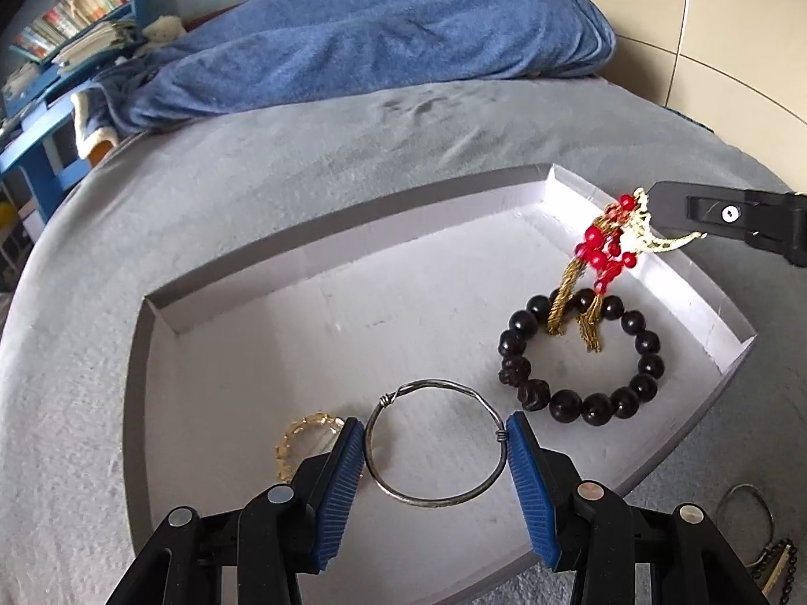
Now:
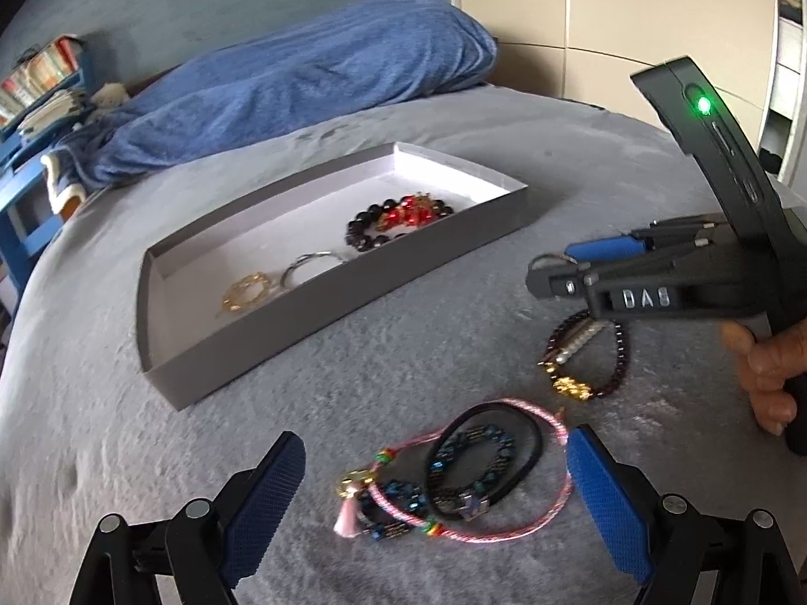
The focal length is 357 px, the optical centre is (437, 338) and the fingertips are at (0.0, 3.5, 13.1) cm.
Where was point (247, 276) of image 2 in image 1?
[310, 414]
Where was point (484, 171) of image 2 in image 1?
[695, 272]
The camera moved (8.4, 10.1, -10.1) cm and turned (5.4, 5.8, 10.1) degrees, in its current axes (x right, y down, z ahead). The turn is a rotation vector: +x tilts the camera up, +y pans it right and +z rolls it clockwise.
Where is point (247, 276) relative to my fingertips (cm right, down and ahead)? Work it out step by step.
In image 1: (310, 414)
Lens distortion: large, but it mostly cancels out here
With the camera's turn undone = (310, 414) rotated by (-5.4, -5.8, -10.1) degrees = (283, 480)
Disparity in y = 480 − 276 = 204 px
Pixels from centre = 480 − 338 = 142 px
Depth = (focal length × move down − pixels from centre × move ahead) / disparity = (357 × 10.1 − 142 × (-10.1)) / 204 = (3605.7 − (-1434.2)) / 204 = 5039.9 / 204 = 24.7 cm
Right of the camera ≈ -14.9 cm
Down from the camera ≈ -4.8 cm
From the fingertips = (right, down, depth) − fingertips = (-14.9, -4.8, 24.7) − (0.0, 3.5, 13.1) = (-14.9, -8.3, 11.6) cm
Would the fingertips close on that exact spot? no
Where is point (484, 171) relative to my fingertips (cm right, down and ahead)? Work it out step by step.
In image 1: (695, 272)
Lens distortion: too large to triangulate
Depth ≈ 28.5 cm
Right of the camera ≈ 4.1 cm
Down from the camera ≈ -14.5 cm
From the fingertips = (right, down, depth) − fingertips = (4.1, -14.5, 28.5) − (0.0, 3.5, 13.1) = (4.1, -18.0, 15.4) cm
Would the fingertips close on that exact spot? no
